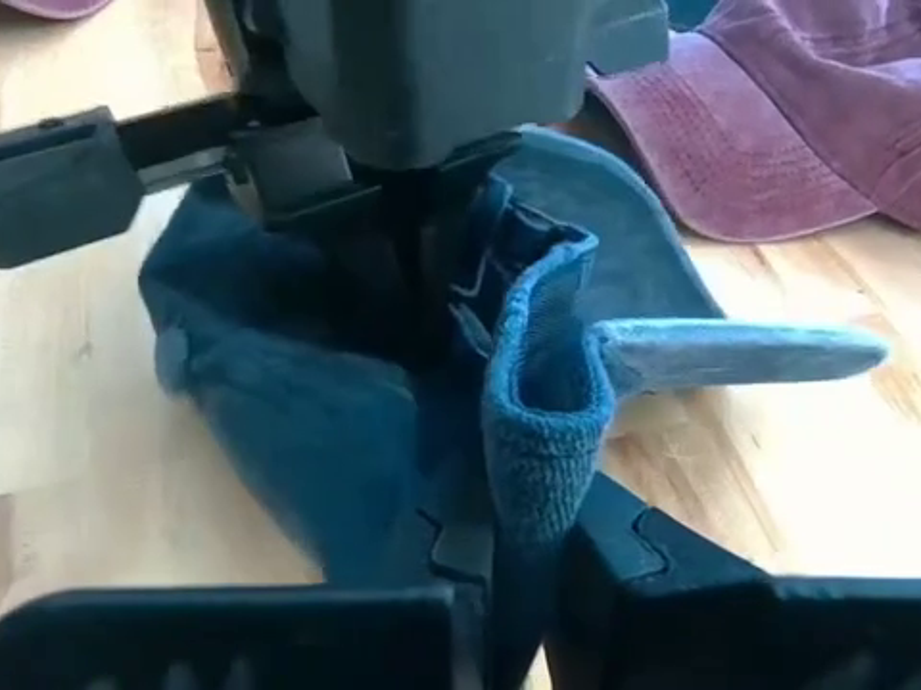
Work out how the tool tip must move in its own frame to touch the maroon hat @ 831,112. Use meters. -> right by 0.161m, up by 0.057m and forward by 0.207m
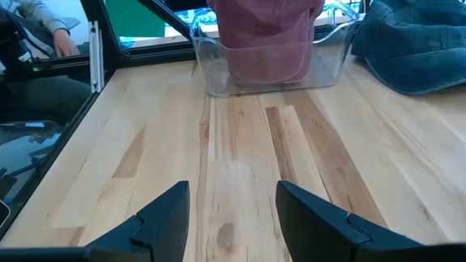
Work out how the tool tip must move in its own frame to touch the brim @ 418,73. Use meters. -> right by 0.301m, up by 0.021m and forward by 0.310m
